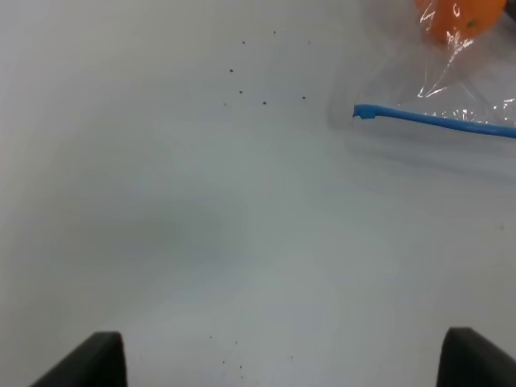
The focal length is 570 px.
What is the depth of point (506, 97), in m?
0.491
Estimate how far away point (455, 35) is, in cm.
53.2
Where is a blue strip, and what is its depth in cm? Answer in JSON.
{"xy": [366, 111], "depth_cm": 48.2}
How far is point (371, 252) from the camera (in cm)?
41.1
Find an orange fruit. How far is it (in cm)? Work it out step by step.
Location: (453, 21)
Edge pixels: (420, 22), (494, 22)
Apparent span = 494 - 420 = 74 px
Physical span ≈ 6.6 cm
Depth = focal length × physical span / apparent span = 570 × 6.6 / 74 = 50.8 cm
